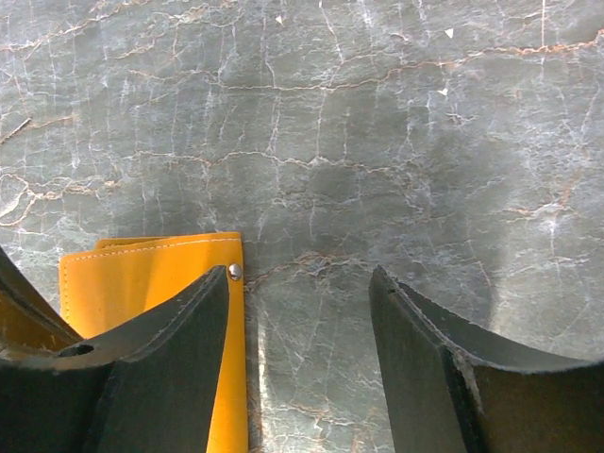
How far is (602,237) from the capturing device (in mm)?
135

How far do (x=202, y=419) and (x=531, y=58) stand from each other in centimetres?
16.3

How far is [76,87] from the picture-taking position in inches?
8.11

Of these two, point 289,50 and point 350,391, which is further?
point 289,50

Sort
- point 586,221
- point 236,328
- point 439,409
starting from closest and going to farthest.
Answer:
point 439,409, point 586,221, point 236,328

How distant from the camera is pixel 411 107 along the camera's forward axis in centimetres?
15.8

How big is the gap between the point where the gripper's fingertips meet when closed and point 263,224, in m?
0.030

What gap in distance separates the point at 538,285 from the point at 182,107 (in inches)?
6.39

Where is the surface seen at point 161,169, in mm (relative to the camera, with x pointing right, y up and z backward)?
(-64, 26, -186)

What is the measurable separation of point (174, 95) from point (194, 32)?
31 mm

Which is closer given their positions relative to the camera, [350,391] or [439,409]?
[439,409]

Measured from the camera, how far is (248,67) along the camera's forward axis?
0.590 feet

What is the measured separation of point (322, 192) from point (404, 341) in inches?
3.06

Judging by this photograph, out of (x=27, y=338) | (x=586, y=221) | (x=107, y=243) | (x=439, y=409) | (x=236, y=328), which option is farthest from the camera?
(x=107, y=243)

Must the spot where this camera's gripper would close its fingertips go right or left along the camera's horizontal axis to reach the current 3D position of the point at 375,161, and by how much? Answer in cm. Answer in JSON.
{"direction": "right", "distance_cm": 2.9}

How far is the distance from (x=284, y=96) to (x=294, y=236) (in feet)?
0.196

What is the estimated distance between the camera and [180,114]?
0.187 metres

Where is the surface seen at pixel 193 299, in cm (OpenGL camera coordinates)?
(-2.9, -1.9, -10.8)

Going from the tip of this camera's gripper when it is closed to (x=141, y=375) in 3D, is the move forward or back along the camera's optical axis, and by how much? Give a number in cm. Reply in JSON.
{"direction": "back", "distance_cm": 8.1}

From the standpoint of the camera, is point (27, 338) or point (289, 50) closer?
point (27, 338)

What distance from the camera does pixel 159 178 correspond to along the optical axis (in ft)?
0.610

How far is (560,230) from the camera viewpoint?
139 millimetres

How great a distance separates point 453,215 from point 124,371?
0.401ft

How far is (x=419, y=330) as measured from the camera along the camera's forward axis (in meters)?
0.088

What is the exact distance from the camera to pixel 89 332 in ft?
0.554

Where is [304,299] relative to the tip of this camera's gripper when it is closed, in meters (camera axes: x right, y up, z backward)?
(0.002, -0.011, -0.011)

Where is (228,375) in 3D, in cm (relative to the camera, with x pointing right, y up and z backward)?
(-2.9, -5.8, -15.9)
